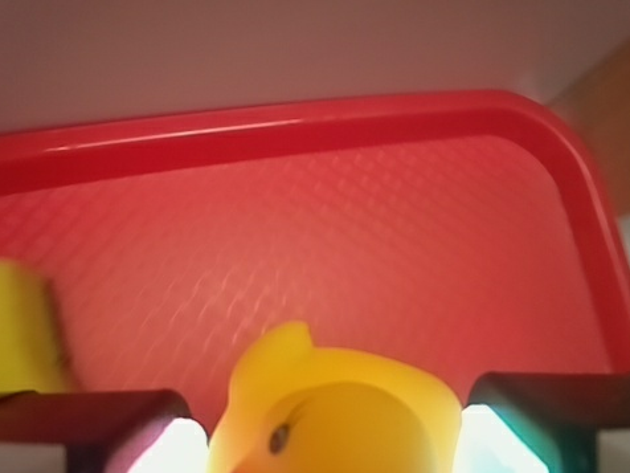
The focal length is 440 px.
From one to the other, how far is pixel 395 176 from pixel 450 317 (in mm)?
79

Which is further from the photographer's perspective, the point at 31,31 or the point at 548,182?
the point at 548,182

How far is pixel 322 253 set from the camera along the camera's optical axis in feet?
0.711

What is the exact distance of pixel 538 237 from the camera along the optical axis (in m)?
0.243

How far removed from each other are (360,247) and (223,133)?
8.7 centimetres

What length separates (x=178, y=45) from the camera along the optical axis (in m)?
0.179

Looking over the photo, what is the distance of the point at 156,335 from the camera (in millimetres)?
193

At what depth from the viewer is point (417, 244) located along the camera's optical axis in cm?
22.8

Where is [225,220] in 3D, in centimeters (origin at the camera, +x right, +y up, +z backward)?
(-4.3, 0.8, -21.3)

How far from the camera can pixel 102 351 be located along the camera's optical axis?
187 mm

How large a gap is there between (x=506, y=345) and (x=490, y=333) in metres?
0.011

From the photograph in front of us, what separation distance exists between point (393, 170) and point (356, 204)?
3.0 centimetres

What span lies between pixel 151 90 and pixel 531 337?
0.739 feet

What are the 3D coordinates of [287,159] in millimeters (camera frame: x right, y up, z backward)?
(-14, 40, -227)

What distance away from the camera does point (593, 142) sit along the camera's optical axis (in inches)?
9.59

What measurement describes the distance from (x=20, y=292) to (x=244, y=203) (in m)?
0.103

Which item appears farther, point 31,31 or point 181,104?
point 181,104

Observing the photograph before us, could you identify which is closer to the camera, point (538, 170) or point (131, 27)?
point (131, 27)

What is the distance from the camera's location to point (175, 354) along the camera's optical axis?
19.2 centimetres

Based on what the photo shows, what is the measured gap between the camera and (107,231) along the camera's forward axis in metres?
0.202

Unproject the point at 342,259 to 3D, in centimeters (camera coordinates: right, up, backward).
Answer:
(1.3, -1.1, -21.8)
